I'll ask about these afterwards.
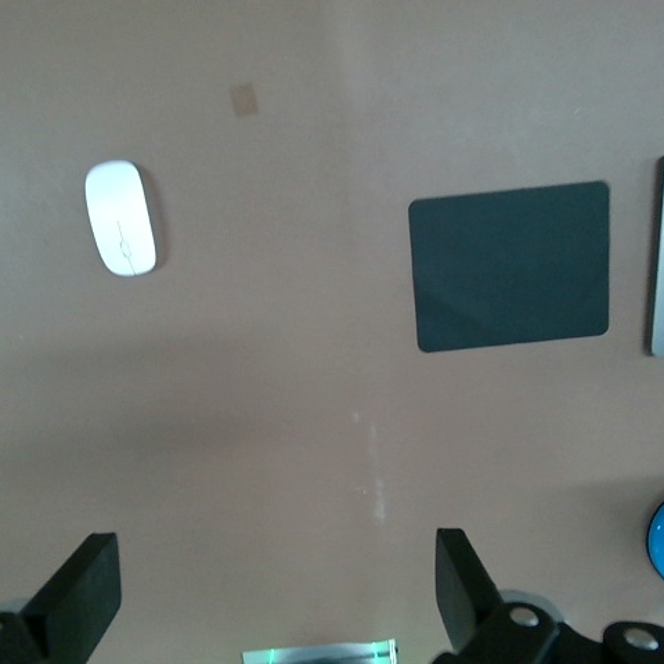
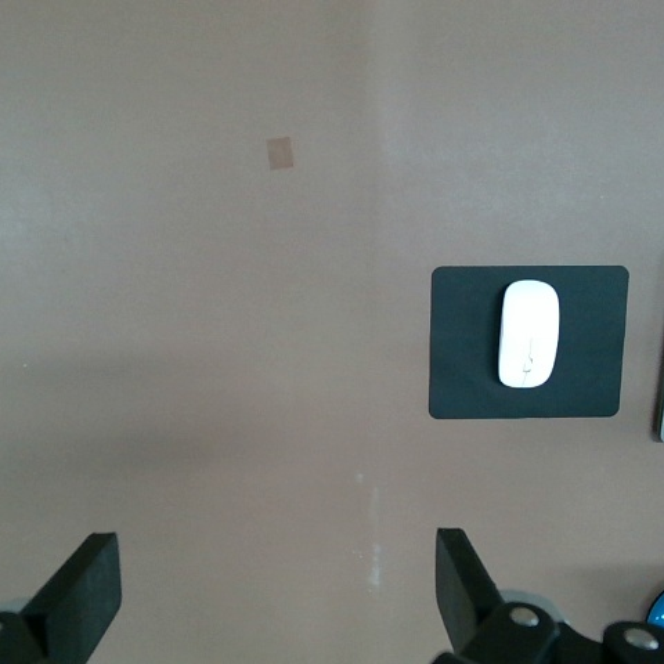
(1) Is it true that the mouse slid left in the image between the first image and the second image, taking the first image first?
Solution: no
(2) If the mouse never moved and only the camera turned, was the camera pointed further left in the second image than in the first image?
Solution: yes
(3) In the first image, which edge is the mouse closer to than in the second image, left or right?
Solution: left
